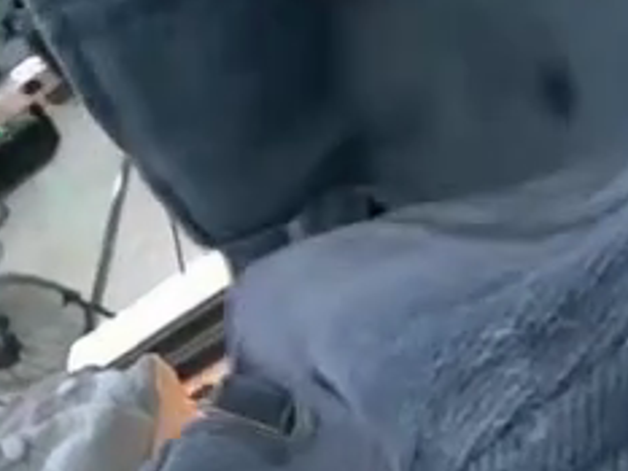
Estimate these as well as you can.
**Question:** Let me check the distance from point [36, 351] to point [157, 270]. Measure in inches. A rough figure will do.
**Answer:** 25

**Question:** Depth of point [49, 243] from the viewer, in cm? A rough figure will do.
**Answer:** 422

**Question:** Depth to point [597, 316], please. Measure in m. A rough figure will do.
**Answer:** 0.07

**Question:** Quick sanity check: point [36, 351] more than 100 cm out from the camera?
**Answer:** Yes.

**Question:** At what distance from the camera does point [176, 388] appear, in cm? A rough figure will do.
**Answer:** 66

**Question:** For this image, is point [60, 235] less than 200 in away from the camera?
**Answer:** Yes.

